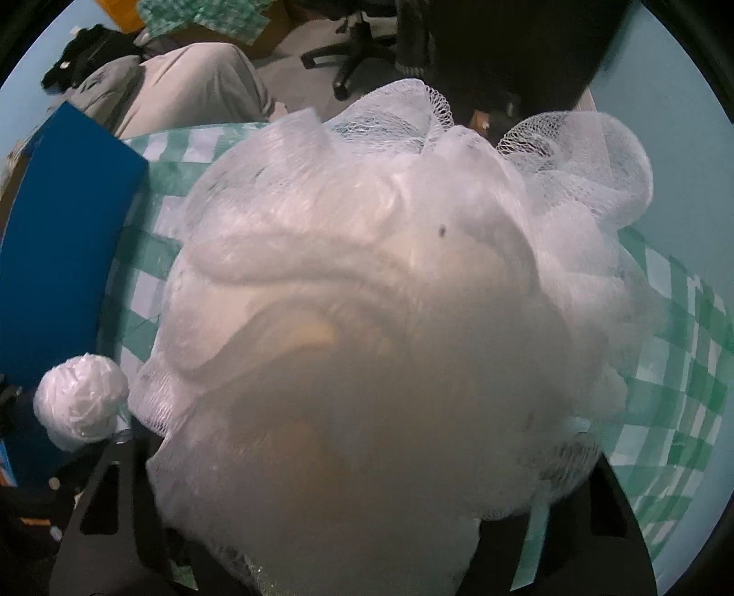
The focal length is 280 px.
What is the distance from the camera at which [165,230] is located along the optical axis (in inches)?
6.64

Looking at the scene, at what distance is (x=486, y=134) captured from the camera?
755 millimetres

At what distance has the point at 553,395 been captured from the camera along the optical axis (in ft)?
0.298

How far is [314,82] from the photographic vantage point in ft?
3.349

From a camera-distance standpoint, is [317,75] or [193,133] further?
[317,75]

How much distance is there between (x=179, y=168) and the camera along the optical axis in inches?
6.90

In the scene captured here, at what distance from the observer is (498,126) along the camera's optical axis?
69.3 cm

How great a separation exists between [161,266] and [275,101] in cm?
122.4

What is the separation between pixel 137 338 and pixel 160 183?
0.124 metres

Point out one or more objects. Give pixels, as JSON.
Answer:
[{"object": "big white mesh bath pouf", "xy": [404, 330]}]

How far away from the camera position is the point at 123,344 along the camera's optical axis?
0.163m

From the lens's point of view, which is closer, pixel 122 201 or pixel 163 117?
pixel 122 201

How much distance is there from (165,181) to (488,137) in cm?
93.0

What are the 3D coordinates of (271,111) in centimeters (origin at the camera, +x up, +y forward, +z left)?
(81.1, 100.2, 36.5)

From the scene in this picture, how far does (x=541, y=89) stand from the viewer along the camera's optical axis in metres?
0.538

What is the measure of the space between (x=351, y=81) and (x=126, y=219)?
1210mm

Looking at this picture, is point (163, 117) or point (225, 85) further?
point (225, 85)

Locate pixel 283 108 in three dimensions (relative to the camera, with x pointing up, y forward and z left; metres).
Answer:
(0.813, 0.998, 0.312)
